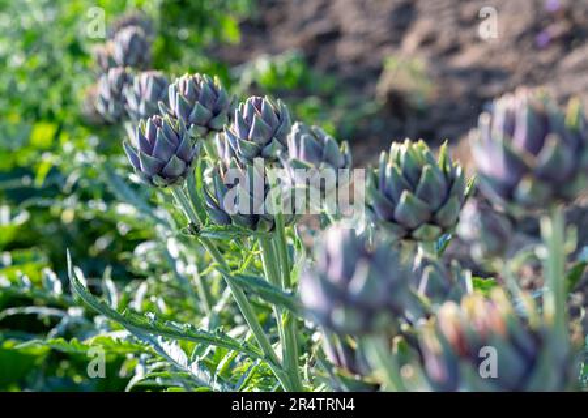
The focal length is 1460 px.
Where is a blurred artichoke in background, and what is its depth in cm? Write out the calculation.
Location: (494, 342)
Opposite edges: (422, 336), (576, 365)
Size in the image = sqrt((576 - 422)^2 + (365 - 336)^2) = 157 px
Physical size: about 10.0 cm
Distance = focal length * physical size / size in the image = 1460 * 10.0 / 157 = 93.0 cm
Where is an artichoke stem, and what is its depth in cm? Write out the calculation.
Location: (555, 271)
Opposite edges: (554, 205), (558, 338)
Size in the image = sqrt((558 - 554)^2 + (338 - 205)^2) = 133 px
Physical size: about 8.5 cm
Distance = focal length * physical size / size in the image = 1460 * 8.5 / 133 = 93.3 cm
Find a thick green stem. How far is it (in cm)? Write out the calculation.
Location: (234, 290)
Opposite edges: (177, 188), (292, 389)
Size in the image = sqrt((292 - 177)^2 + (389 - 188)^2) = 232 px
Physical size: about 21.6 cm
Distance = focal length * physical size / size in the image = 1460 * 21.6 / 232 = 135.9 cm
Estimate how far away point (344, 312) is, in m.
0.923
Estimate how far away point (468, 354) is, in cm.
94.3
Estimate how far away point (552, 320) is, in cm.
93.1
